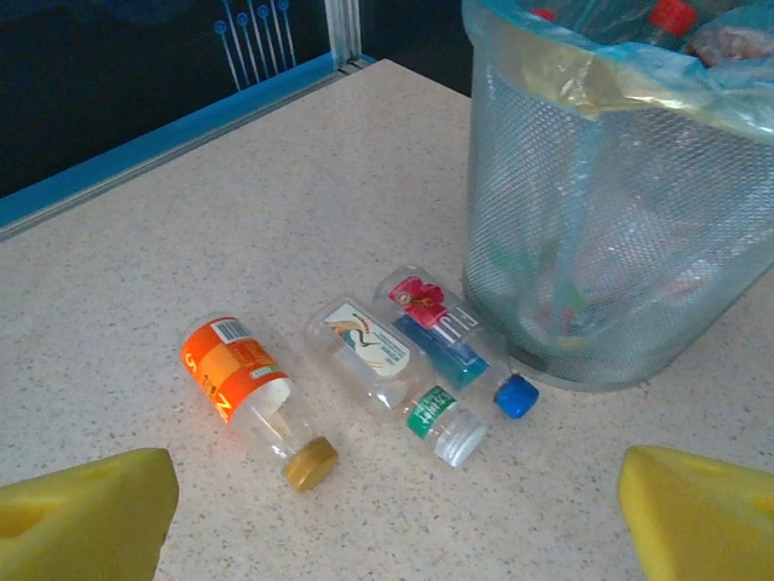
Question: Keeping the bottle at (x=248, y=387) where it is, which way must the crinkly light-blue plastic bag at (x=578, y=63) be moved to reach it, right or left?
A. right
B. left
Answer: B.

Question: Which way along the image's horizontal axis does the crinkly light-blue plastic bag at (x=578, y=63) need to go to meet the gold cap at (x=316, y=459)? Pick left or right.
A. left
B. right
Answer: A.

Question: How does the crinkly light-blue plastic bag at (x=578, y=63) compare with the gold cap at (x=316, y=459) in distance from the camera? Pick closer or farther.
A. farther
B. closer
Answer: B.

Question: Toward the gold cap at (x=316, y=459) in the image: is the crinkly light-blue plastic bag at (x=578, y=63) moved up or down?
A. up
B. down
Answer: B.

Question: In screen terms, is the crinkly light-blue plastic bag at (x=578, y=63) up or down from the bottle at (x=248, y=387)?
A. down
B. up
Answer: B.

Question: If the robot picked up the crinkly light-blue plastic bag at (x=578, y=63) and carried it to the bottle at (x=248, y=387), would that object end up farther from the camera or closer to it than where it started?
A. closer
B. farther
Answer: B.

